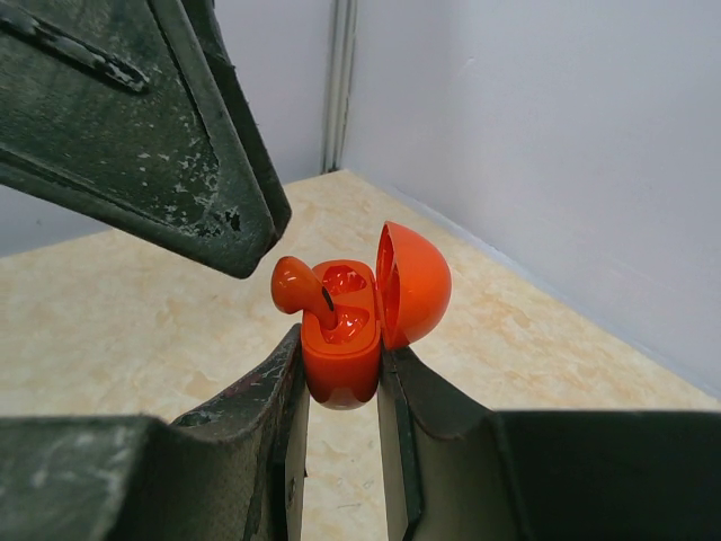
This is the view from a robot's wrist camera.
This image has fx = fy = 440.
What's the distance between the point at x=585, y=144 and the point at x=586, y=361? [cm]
26.8 centimeters
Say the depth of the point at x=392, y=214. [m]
0.759 meters
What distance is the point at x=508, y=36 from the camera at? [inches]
22.7 inches
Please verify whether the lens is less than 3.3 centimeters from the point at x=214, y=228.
no
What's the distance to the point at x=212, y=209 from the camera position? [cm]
7.9 centimeters
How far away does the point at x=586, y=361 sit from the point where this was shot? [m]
0.533 meters
